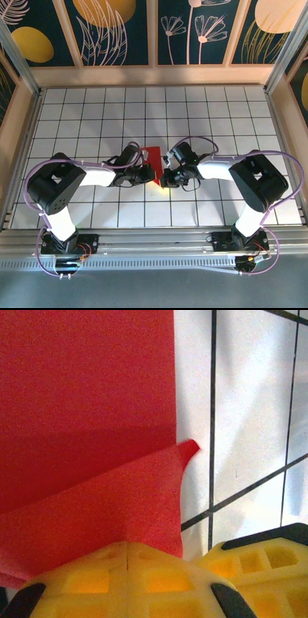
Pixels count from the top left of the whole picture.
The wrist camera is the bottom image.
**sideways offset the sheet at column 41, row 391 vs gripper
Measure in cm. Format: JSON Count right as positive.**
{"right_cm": -2.1}

